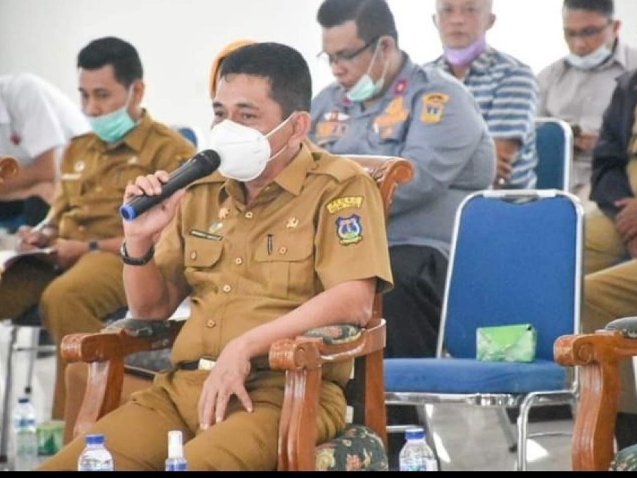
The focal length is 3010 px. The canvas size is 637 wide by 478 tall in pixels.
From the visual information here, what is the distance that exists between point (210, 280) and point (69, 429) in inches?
48.0

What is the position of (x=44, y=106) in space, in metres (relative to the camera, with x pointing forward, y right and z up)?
(12.45, -1.13, 0.55)

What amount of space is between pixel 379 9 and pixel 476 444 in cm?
147

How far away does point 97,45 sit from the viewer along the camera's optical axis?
995 centimetres

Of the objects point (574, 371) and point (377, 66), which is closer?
point (574, 371)

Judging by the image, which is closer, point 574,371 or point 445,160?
point 574,371

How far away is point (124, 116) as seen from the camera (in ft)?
32.6

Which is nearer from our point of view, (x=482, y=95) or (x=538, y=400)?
(x=538, y=400)

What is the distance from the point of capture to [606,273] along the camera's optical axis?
27.2ft

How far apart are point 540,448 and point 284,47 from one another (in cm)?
339

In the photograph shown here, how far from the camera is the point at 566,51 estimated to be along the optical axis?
46.5 ft

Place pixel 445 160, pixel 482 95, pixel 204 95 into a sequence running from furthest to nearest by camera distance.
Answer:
pixel 204 95 > pixel 482 95 > pixel 445 160

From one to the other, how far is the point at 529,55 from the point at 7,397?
18.0ft

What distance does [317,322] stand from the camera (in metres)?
5.58

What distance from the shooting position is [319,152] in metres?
6.13

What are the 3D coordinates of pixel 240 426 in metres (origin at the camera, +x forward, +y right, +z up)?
(5.36, -0.14, -0.33)

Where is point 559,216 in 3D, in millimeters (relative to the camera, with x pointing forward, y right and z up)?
(7529, 604, 56)

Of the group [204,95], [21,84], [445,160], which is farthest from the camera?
[204,95]

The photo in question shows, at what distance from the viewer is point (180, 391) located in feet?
18.9

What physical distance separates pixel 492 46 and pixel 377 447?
4976 millimetres

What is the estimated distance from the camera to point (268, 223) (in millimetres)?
5918

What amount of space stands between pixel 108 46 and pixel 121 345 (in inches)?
163

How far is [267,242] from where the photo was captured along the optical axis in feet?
19.3
